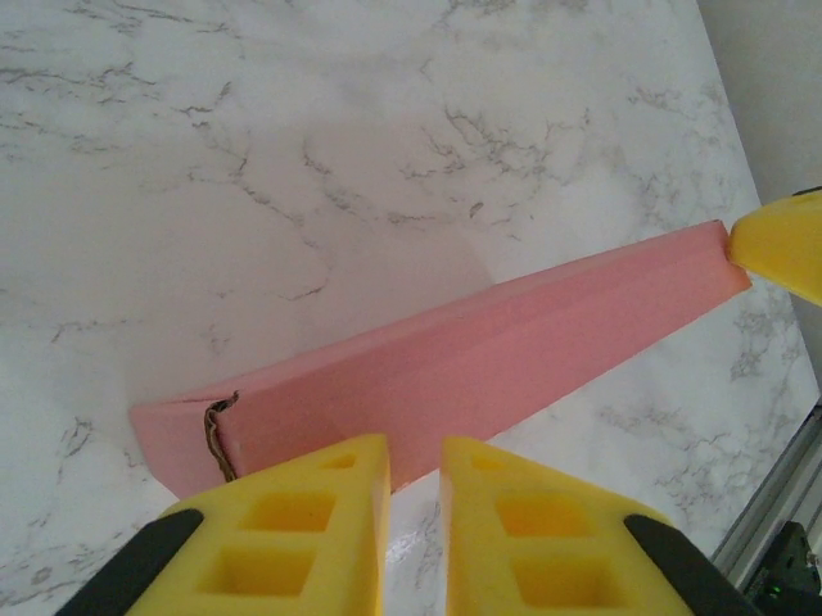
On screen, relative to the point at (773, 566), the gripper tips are higher.
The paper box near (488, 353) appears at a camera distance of 11.6 centimetres.
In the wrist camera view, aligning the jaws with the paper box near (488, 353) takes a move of 1.7 centimetres to the right and 0.6 centimetres up.
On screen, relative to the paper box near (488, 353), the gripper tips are lower.
